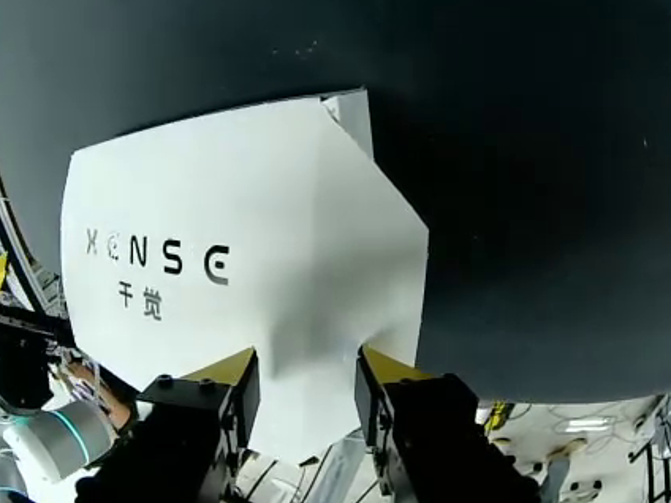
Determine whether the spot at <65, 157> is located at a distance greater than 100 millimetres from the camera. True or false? true
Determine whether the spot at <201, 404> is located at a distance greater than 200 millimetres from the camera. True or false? false
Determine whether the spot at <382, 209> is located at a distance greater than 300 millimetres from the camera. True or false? false
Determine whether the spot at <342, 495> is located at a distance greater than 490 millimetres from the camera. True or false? true
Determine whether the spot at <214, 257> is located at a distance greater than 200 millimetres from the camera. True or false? false
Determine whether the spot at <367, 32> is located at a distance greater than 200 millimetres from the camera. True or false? false
